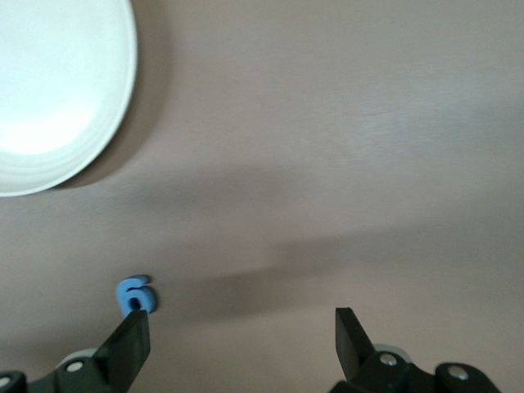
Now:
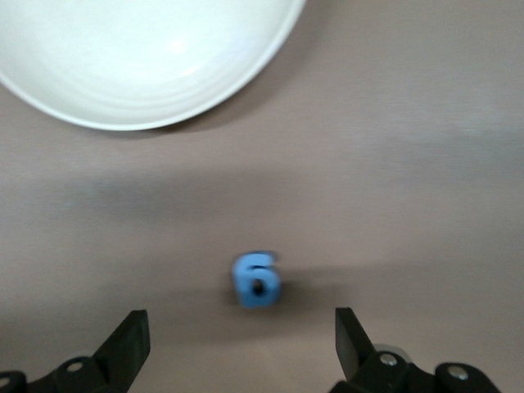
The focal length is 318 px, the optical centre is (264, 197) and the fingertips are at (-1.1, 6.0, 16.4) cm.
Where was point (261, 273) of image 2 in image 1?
[136, 292]
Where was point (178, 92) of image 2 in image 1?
[59, 159]
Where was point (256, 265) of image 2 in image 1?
[131, 287]
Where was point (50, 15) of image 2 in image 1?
out of view
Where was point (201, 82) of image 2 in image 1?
[75, 150]
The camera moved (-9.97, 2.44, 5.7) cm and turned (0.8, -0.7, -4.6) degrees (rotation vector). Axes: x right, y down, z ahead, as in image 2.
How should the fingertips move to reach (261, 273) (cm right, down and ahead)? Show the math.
In image 1: (136, 292)
Lens distortion: small
Without the rotation = (136, 292) rotated by (-0.8, 0.7, 4.6) degrees = (133, 286)
Shift in x = 133 − 261 = -128 px
Pixels from centre = 133 − 264 = -131 px
Depth = (focal length × move right − pixels from centre × move ahead) ÷ shift = (318 × (-9.97) − (-131) × 5.7) ÷ (-128) = (-3170.46 − (-746.7)) ÷ (-128) = -2423.76 ÷ (-128) = 18.9 cm
Right of the camera = (x − centre x) × depth ÷ focal length = (261 − 264) × 18.9 ÷ 318 = -0.2 cm
Down from the camera = (y − centre y) × depth ÷ focal length = (273 − 197) × 18.9 ÷ 318 = 4.5 cm
From the fingertips = (right, down, depth) − fingertips = (-0.2, 4.5, 18.9) − (-1.1, 6.0, 16.4) = (0.9, -1.5, 2.5) cm
If I closed now, would that point be between the fingertips? no
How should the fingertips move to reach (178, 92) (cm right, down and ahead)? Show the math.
In image 1: (59, 159)
Lens distortion: small
Without the rotation = (59, 159) rotated by (-0.8, 0.7, 4.6) degrees = (68, 148)
Shift in x = 68 − 178 = -110 px
Pixels from centre = 68 − 264 = -196 px
Depth = (focal length × move right − pixels from centre × move ahead) ÷ shift = (318 × (-9.97) − (-196) × 5.7) ÷ (-110) = (-3170.46 − (-1117.2)) ÷ (-110) = -2053.26 ÷ (-110) = 18.7 cm
Right of the camera = (x − centre x) × depth ÷ focal length = (178 − 264) × 18.7 ÷ 318 = -5.1 cm
Down from the camera = (y − centre y) × depth ÷ focal length = (92 − 197) × 18.7 ÷ 318 = -6.2 cm
From the fingertips = (right, down, depth) − fingertips = (-5.1, -6.2, 18.7) − (-1.1, 6.0, 16.4) = (-4.0, -12.2, 2.3) cm
If I closed now, would that point be between the fingertips? no
